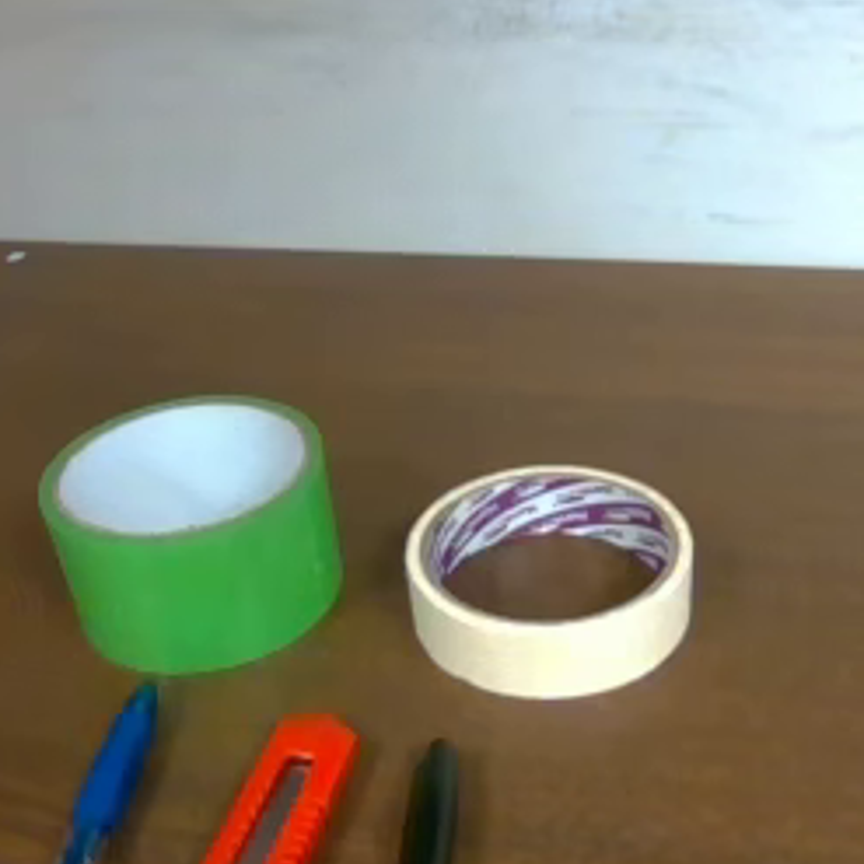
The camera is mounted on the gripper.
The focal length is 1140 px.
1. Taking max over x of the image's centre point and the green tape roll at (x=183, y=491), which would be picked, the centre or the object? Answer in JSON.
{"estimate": "the centre"}
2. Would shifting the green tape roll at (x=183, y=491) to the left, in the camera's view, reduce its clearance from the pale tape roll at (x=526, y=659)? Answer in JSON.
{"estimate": "no"}
